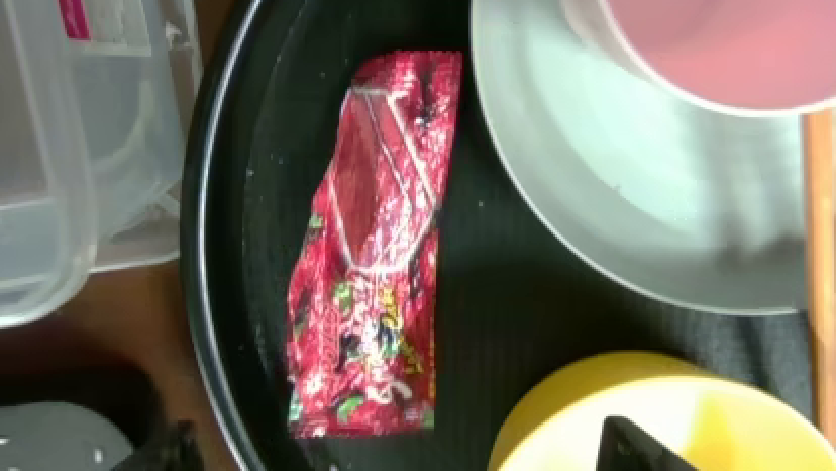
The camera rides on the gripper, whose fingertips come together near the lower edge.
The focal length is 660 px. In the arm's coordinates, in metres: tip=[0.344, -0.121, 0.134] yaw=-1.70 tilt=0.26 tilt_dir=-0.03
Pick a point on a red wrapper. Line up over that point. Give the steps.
Red wrapper: at (360, 292)
Where the gripper would land: (413, 249)
Offset right in the picture ≈ -0.018 m
Offset up in the picture ≈ -0.014 m
Picture right, in the arm's axes = (cos(yaw), sin(yaw)) = (cos(-1.70), sin(-1.70)) = (-0.129, -0.992)
Picture up, in the arm's axes = (-sin(yaw), cos(yaw)) = (0.992, -0.129)
Move = offset right · picture right + offset up · picture up = -0.018 · (-0.129, -0.992) + (-0.014) · (0.992, -0.129) = (-0.012, 0.020) m
Goal = tip + move = (0.344, -0.121) + (-0.012, 0.020) = (0.332, -0.101) m
Length of the move = √((-0.012)² + 0.020²) = 0.023 m
Lined up before moving (within 0.02 m)? 0.023 ≥ 0.02, so no
